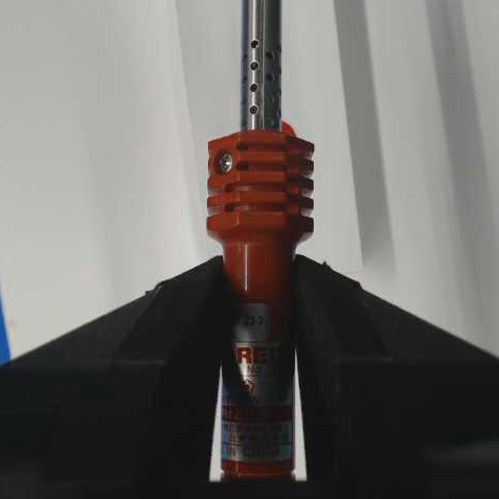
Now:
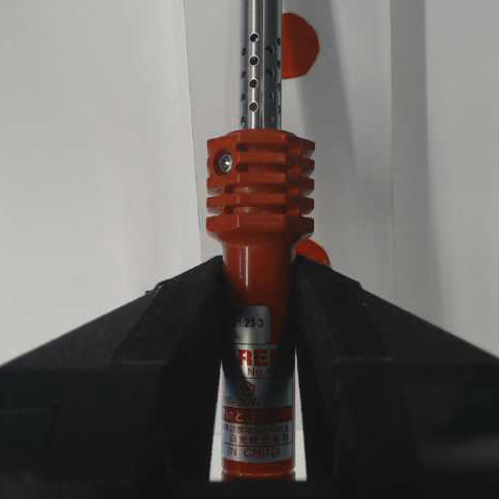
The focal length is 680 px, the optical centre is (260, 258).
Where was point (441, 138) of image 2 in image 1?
[381, 44]
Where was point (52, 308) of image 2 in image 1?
[74, 205]
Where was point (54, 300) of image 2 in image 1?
[75, 198]
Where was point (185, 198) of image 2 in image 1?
[178, 106]
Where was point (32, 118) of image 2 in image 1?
[55, 50]
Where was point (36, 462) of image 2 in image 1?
on the gripper
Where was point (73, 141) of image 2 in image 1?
[87, 66]
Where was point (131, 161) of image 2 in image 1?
[133, 79]
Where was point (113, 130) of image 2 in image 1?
[118, 55]
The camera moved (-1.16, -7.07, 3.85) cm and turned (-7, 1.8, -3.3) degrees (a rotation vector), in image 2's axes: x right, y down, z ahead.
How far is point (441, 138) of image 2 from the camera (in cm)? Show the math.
In image 1: (381, 44)
Lens distortion: small
Corrected for the turn = (381, 44) rotated by (7, -1.8, 3.3) degrees = (379, -43)
Disparity in y = -43 - 138 = -181 px
Pixels from centre = -43 - 258 = -301 px
Depth = (focal length * move down - pixels from centre * move ahead) / disparity = (680 * (-7.07) - (-301) * 3.85) / (-181) = (-4807.6 - (-1158.85)) / (-181) = -3648.75 / (-181) = 20.2 cm
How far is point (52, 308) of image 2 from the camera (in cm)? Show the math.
In image 1: (74, 205)
Lens distortion: small
Corrected for the turn = (74, 205) rotated by (7, -1.8, 3.3) degrees = (53, 108)
Disparity in y = 108 - 308 = -200 px
Pixels from centre = 108 - 258 = -150 px
Depth = (focal length * move down - pixels from centre * move ahead) / disparity = (680 * (-7.07) - (-150) * 3.85) / (-200) = (-4807.6 - (-577.5)) / (-200) = -4230.1 / (-200) = 21.2 cm
